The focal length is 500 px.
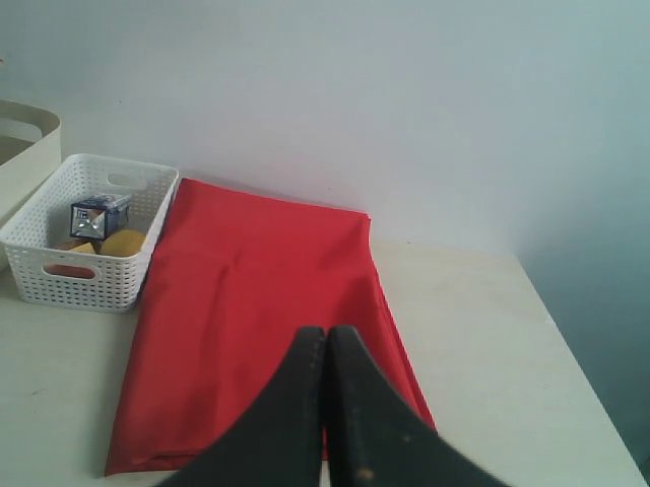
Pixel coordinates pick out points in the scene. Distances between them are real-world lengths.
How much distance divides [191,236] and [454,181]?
38.8 cm

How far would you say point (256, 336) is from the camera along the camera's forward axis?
58.7cm

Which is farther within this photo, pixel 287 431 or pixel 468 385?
pixel 468 385

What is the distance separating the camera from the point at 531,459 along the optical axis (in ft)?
1.716

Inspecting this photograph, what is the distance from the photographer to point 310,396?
0.085 metres

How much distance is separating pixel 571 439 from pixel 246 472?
602 millimetres

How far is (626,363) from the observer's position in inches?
38.58

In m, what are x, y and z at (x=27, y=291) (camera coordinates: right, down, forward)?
(-0.332, 0.076, 0.569)

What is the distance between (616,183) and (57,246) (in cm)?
78.4

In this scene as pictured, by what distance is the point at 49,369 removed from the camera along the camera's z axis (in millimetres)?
511

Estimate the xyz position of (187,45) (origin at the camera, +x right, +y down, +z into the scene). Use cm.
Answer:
(-17.0, -22.5, 63.2)

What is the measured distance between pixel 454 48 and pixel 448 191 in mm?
212

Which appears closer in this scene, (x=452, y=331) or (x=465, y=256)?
(x=452, y=331)

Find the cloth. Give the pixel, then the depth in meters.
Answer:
(263, 304), 0.629 meters

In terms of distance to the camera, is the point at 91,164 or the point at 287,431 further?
the point at 91,164

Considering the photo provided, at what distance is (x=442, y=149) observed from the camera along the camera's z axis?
71.6 centimetres

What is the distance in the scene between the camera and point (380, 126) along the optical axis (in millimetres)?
694

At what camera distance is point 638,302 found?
88.9cm
